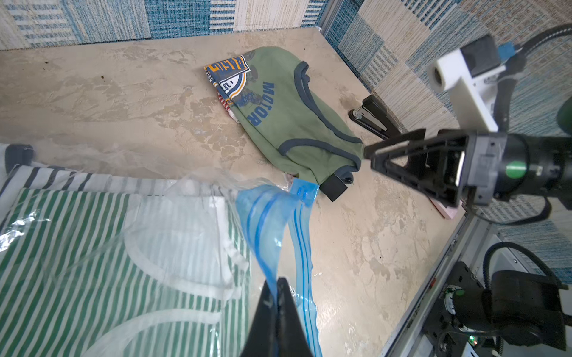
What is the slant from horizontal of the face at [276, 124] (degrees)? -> 7
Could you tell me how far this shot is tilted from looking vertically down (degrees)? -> 33
